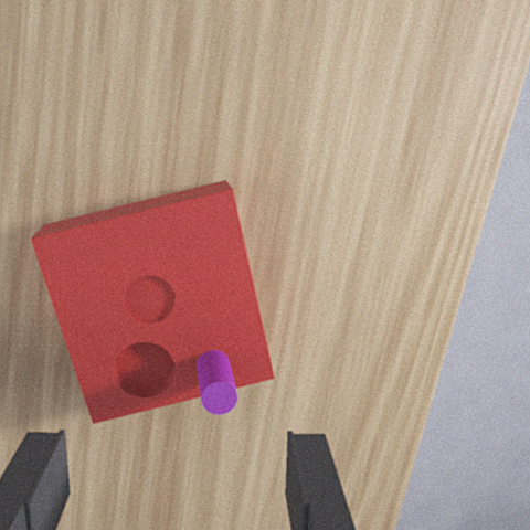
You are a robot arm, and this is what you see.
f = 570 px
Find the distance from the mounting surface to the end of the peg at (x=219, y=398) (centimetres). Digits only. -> 3.9
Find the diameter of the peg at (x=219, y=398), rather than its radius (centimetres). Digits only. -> 1.9
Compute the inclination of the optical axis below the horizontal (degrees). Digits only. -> 71
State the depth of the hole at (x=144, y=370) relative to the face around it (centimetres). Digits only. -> 1.1
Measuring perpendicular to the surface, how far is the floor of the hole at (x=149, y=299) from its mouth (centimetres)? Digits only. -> 0.4
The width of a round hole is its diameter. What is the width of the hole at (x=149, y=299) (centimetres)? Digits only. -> 2.8
